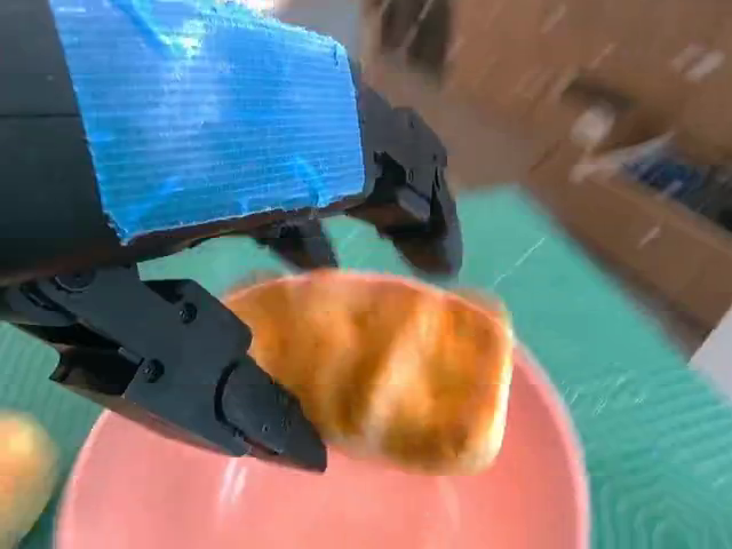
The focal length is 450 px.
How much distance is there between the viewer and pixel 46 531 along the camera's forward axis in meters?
0.24

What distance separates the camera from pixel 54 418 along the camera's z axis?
11.51 inches

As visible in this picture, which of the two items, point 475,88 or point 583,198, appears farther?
point 475,88

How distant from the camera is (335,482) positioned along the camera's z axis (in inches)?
10.00

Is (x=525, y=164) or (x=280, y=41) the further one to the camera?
(x=525, y=164)

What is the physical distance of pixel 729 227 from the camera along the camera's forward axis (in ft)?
3.50

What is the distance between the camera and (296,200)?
0.250 ft

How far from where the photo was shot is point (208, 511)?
216 millimetres

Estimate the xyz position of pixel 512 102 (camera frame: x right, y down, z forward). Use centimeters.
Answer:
(62.5, -73.7, 187.8)

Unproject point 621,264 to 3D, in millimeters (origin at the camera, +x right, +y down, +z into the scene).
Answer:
(765, -37, 1325)

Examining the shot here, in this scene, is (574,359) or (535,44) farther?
(535,44)

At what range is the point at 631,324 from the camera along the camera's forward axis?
1.159 feet

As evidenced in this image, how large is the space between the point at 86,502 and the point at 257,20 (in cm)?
17.3

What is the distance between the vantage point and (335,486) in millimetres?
252

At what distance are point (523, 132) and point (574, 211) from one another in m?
0.58

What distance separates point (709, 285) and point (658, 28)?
74.6 cm

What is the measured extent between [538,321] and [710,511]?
15.4 centimetres

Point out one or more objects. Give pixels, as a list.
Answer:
- bread [383,366]
